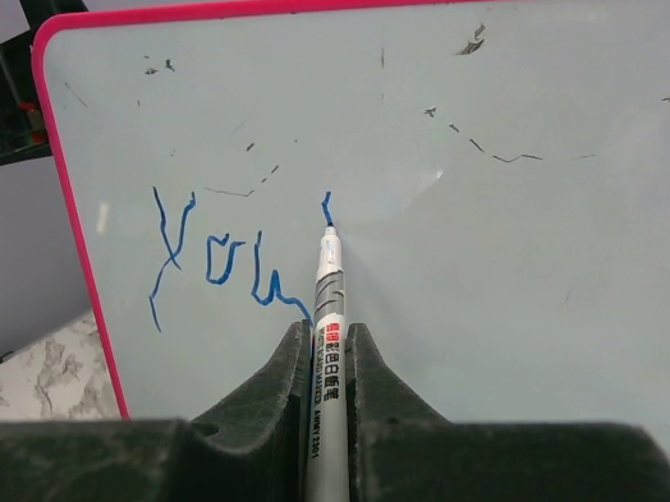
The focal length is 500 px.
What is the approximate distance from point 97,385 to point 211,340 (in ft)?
0.824

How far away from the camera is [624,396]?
0.596 feet

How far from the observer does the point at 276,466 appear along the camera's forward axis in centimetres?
6.9

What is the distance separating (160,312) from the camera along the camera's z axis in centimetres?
26.1

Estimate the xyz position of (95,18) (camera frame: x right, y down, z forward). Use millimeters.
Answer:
(-100, -97, 215)

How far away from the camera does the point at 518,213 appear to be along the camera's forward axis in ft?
0.576

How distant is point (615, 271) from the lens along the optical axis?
0.554 feet

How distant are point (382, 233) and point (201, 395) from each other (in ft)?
0.471

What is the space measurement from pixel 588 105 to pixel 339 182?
0.299 feet

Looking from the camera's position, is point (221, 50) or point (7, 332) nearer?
point (221, 50)

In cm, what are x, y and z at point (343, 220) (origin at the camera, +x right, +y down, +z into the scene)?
(0.4, -1.2, 20.3)

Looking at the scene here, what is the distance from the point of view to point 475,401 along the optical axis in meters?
0.207

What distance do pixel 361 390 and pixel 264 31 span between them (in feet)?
0.484

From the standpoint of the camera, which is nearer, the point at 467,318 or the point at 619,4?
the point at 619,4

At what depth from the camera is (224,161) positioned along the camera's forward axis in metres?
0.215

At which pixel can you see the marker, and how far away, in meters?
[329, 305], 0.155 meters

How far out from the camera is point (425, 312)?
0.202 m

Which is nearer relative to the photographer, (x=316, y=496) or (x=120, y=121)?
(x=316, y=496)

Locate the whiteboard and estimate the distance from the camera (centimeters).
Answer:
[556, 216], 17.1 centimeters
